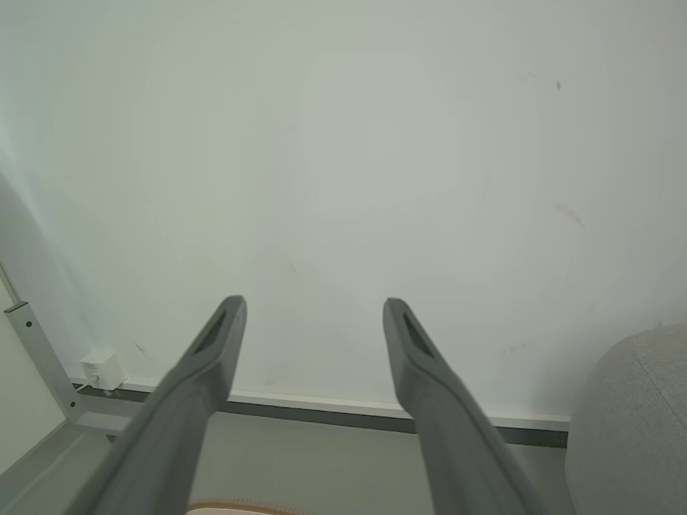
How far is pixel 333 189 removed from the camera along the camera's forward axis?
0.55 m

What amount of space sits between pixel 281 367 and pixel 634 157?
663mm

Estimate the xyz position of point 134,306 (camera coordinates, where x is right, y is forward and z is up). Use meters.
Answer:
(-0.469, 0.745, -0.111)

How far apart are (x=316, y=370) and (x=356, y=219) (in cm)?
33.0

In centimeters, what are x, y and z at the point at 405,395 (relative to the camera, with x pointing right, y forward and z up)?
(1.5, 8.9, -3.5)

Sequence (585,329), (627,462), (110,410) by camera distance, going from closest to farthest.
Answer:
(627,462)
(585,329)
(110,410)

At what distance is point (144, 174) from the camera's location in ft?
2.00

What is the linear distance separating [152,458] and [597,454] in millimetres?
489

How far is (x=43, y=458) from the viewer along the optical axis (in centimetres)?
68.0

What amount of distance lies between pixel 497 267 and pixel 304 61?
41.1cm

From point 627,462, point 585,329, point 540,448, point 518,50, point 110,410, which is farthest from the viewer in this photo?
point 110,410

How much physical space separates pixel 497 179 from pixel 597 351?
1.042 ft

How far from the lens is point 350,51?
0.47m

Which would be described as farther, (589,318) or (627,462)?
(589,318)

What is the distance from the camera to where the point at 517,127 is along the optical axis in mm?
462

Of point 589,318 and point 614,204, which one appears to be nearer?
point 614,204

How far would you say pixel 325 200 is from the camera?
1.821ft

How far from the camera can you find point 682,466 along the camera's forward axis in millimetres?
276

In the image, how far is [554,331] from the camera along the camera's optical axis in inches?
21.94

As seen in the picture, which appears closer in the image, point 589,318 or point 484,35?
point 484,35

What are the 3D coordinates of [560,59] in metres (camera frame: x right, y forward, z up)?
(0.260, 0.423, 0.237)

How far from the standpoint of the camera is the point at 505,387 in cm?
61.6

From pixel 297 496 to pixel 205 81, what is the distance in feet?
2.32
